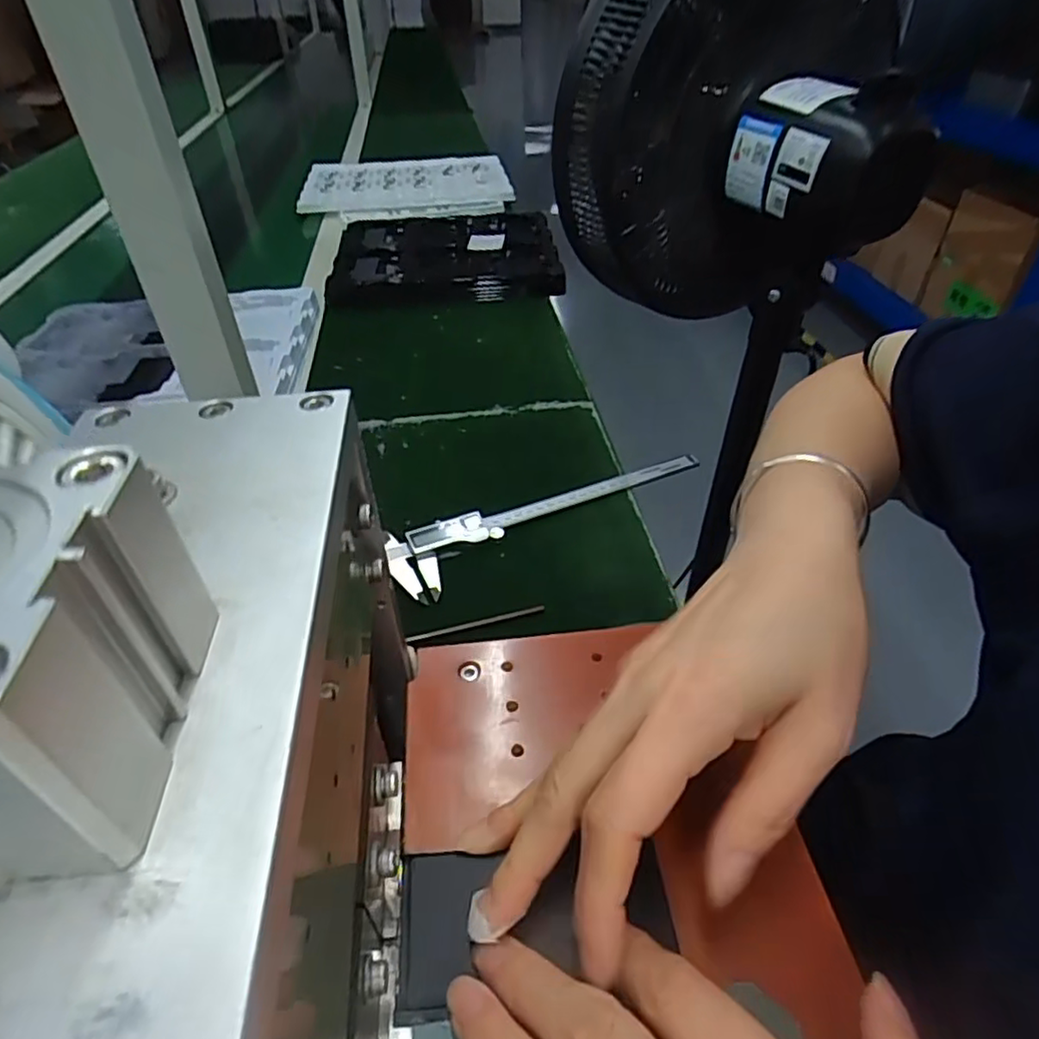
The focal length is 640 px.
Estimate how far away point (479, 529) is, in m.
0.517
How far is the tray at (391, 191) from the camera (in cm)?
123.3
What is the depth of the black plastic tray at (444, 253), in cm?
98.2
